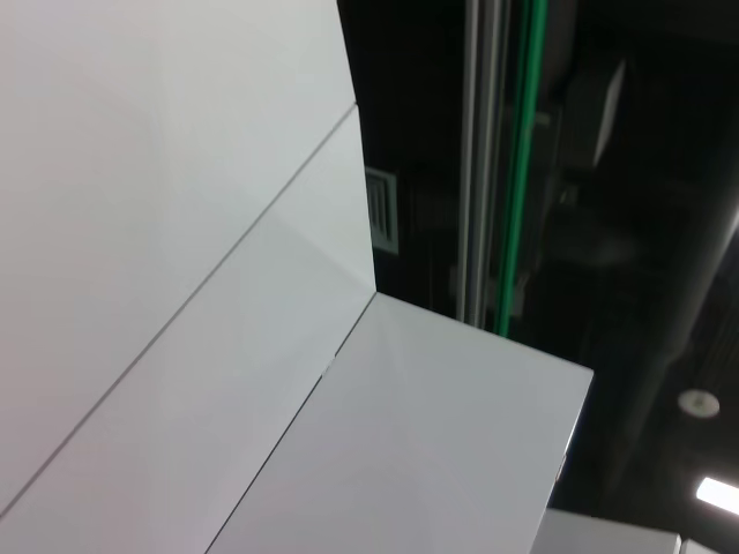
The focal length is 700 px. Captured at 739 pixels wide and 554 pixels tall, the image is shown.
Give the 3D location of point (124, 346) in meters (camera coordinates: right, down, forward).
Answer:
(-0.220, 0.062, 0.654)

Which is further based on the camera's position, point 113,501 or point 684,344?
point 684,344

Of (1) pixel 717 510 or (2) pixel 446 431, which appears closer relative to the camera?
(2) pixel 446 431

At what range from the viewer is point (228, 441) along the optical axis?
2.986 feet

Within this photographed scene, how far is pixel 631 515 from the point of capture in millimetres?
4937

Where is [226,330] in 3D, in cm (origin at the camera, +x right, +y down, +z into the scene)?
(-15.7, 5.9, 82.0)

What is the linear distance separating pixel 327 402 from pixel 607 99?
1.97 metres

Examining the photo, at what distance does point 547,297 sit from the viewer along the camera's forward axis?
362.2 cm

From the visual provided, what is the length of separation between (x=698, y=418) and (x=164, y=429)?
13.199ft

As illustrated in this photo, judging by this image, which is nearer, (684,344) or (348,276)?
(348,276)

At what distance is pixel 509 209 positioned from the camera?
2.98m

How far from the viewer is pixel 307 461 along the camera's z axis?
3.406 feet

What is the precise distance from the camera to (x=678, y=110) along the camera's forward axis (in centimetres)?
255.2

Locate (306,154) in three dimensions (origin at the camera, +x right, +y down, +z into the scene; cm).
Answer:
(-6.8, -15.6, 86.7)

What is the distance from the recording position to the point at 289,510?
0.98 meters

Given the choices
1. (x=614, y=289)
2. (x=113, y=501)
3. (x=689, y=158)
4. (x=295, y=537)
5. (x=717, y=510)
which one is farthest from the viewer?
(x=717, y=510)

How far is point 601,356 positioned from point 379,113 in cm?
184.6

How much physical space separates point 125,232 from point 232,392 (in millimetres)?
333

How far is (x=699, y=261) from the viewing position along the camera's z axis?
2954 mm

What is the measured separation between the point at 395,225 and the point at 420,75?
2.985 feet

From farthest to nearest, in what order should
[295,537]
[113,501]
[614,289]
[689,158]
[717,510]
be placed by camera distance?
[717,510] → [614,289] → [689,158] → [295,537] → [113,501]

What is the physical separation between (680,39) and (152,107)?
2.26 meters

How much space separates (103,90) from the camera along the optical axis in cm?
52.6
